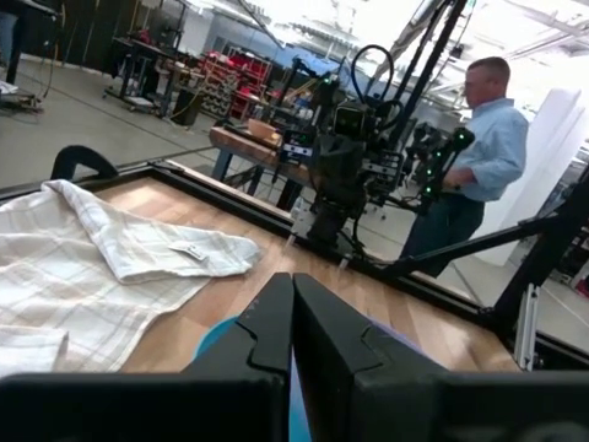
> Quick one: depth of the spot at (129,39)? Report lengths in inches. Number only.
184.5
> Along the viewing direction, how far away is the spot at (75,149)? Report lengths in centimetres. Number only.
61.4
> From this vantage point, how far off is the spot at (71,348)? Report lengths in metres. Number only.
0.298
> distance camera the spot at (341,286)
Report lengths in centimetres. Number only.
67.0
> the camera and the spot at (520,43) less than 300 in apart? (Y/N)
Y
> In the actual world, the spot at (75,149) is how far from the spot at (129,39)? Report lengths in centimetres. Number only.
487.0
